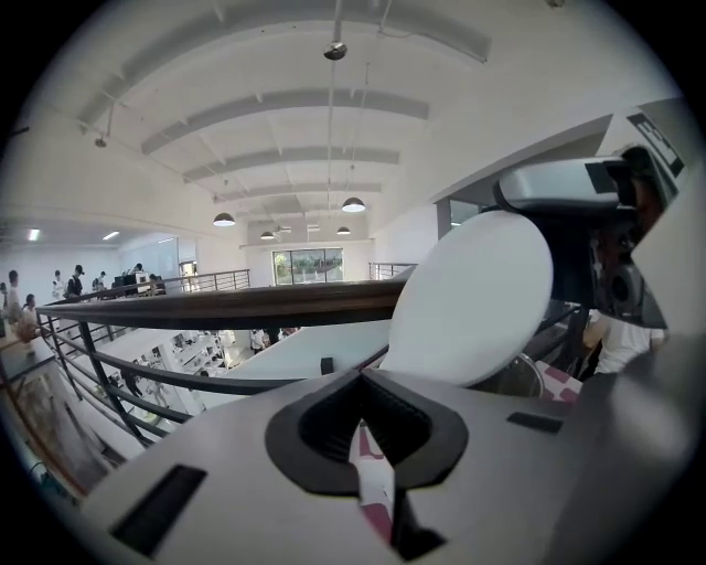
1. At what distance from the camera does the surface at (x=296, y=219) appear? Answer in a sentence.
Its depth is about 6.05 m.
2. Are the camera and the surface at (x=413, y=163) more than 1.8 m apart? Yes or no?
Yes.
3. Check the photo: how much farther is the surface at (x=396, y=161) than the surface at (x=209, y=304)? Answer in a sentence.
It's 3.35 m deeper.
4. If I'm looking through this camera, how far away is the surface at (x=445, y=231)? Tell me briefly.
Roughly 3.03 m from the viewpoint.
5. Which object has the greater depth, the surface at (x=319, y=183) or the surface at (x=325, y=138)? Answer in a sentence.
I think the surface at (x=319, y=183).
